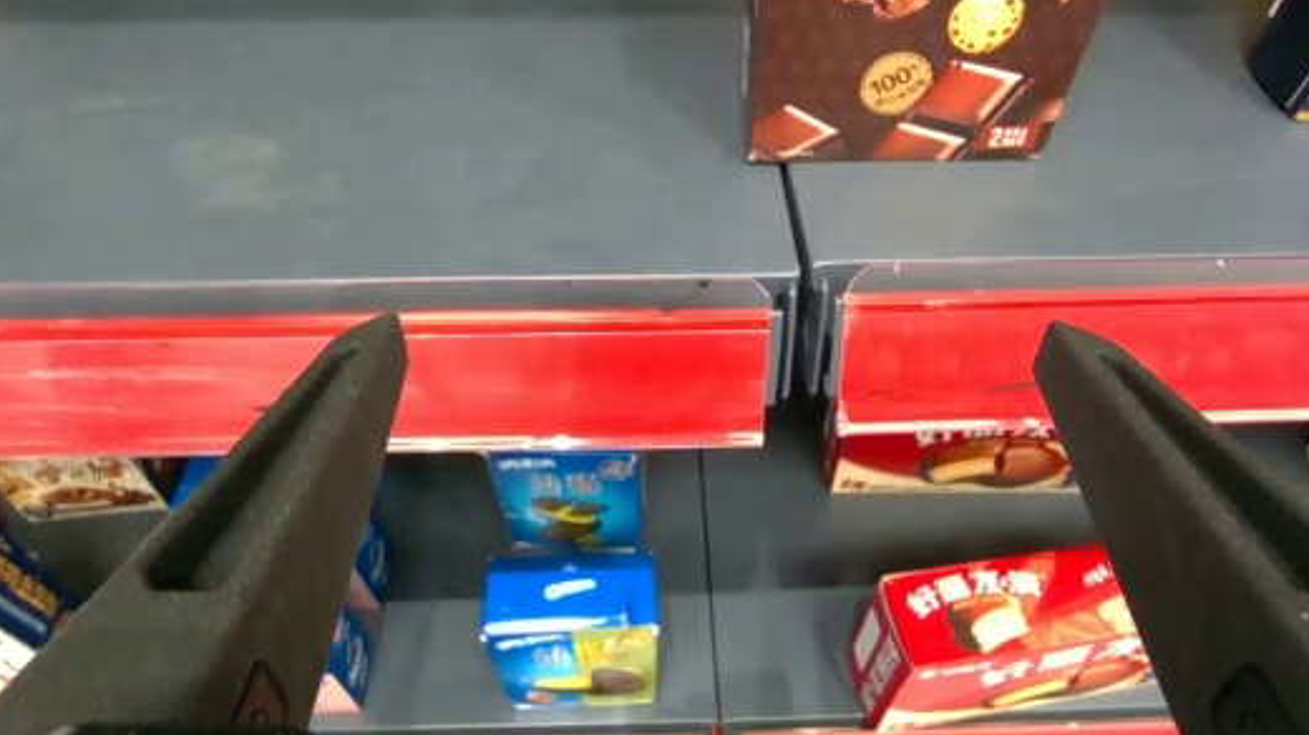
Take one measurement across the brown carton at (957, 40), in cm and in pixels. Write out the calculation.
Real size ≈ 9.1 cm
Edge pixels: (748, 40), (1088, 40)
Size in pixels = 1088 − 748 = 340 px
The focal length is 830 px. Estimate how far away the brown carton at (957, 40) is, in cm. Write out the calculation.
Depth = focal length × real size ÷ size in pixels = 830 × 9.1 ÷ 340 = 22.2 cm
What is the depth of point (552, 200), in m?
0.239
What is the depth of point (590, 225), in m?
0.232
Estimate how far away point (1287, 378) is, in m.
0.238
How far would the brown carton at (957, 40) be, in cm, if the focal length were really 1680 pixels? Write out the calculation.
Depth = focal length × real size ÷ size in pixels = 1680 × 9.1 ÷ 340 = 45.0 cm
